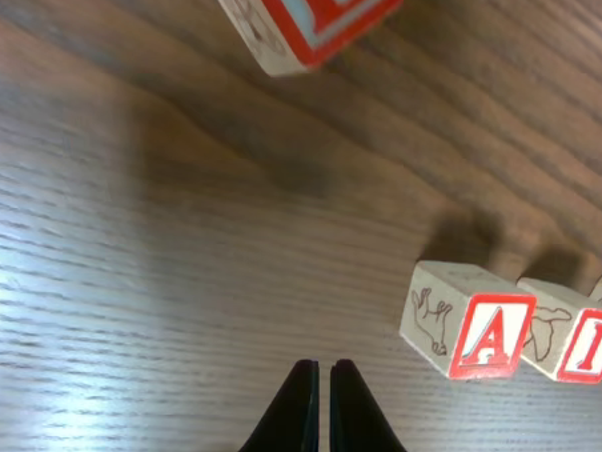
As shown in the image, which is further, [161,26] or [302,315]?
[302,315]

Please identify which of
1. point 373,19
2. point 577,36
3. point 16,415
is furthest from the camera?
point 577,36

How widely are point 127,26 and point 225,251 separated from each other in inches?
2.53

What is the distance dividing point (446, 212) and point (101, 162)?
4.43 inches

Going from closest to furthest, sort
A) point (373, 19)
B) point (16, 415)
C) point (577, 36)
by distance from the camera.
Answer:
1. point (373, 19)
2. point (16, 415)
3. point (577, 36)

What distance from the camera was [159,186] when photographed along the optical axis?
0.120m

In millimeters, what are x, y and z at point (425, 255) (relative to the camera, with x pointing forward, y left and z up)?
(157, -46, -11)

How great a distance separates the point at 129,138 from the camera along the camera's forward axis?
114 mm

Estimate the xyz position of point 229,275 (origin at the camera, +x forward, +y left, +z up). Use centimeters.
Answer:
(13.4, 2.2, -1.5)

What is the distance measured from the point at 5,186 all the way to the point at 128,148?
0.030 meters

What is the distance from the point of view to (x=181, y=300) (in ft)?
0.429

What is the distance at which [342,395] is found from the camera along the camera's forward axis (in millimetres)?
75

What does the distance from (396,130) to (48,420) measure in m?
0.136

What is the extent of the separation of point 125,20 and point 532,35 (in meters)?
0.130

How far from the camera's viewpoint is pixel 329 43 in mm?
93

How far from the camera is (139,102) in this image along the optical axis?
0.112m

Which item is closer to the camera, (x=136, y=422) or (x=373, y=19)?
(x=373, y=19)

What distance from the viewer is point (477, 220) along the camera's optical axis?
160 mm

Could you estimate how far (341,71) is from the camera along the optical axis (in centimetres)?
12.7

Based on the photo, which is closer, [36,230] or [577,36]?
[36,230]

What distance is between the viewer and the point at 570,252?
0.603 feet

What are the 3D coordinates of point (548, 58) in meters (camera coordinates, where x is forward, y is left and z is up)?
(0.151, -0.089, 0.061)
